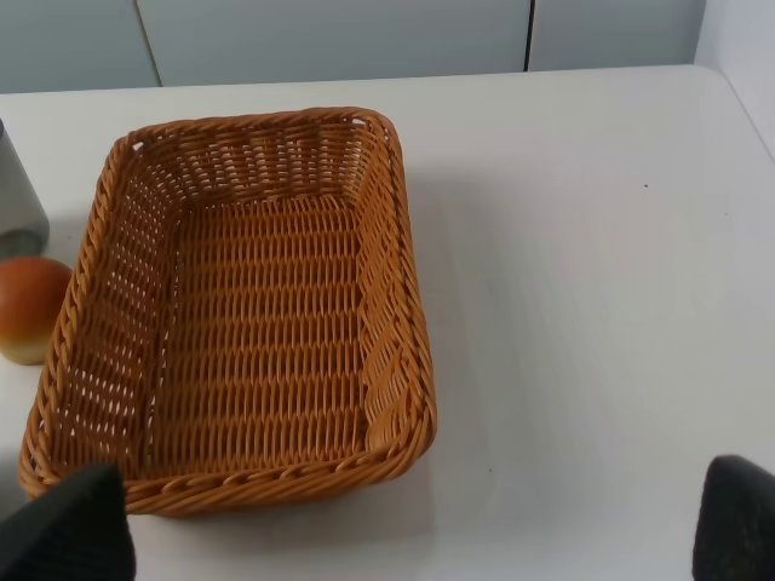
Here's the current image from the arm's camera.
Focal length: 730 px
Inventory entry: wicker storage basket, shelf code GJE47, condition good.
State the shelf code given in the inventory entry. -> The shelf code is GJE47.
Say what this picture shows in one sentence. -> An empty brown wicker basket sits on a white table, with a round reddish-yellow object and a grey object partly in view at the left.
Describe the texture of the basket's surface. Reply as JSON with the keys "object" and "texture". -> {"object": "basket", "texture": "woven wicker"}
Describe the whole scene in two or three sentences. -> A rectangular brown woven basket with nothing in it rests on a pale tabletop, and the right side of the table is mostly bare. At the left edge, a rounded red and yellow object and a grey object are partly visible. Dark, blurry gripper parts show in the lower corners, and pale grey panels run along the back.
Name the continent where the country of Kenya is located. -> Africa
Can you see if the fruit @ (27, 306) is left of the fingertips? Return a boolean. -> true
